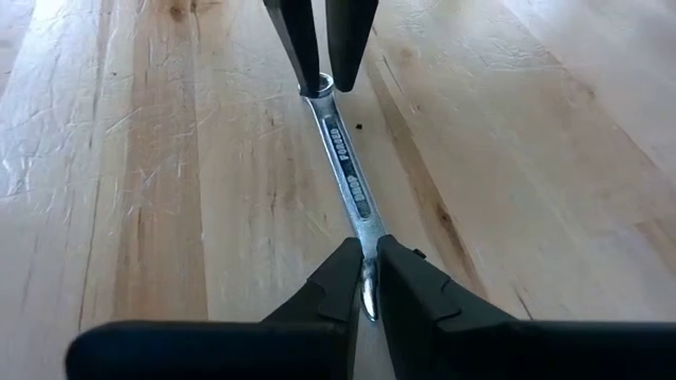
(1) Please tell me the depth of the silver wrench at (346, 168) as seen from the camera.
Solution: Close to 5.1 in.
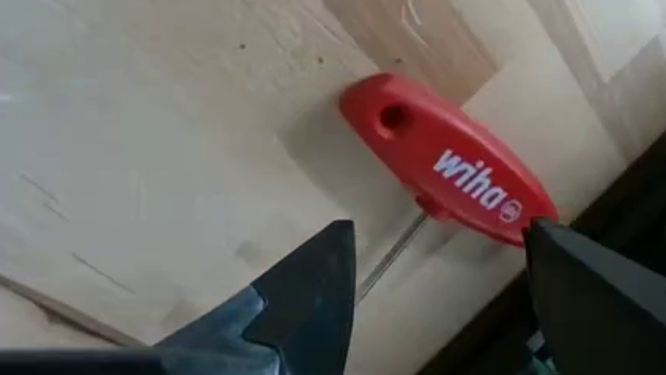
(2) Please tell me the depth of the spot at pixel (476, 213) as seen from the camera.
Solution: Close to 5.3 in.
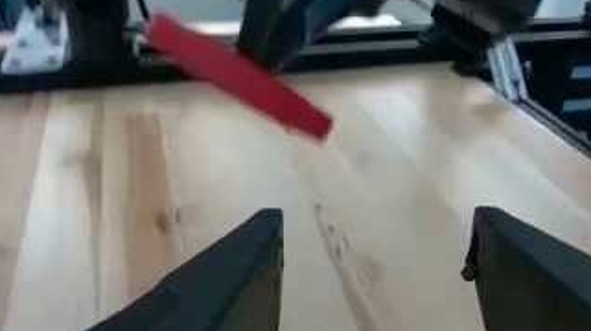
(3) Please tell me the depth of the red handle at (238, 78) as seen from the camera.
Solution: Close to 8.4 in.
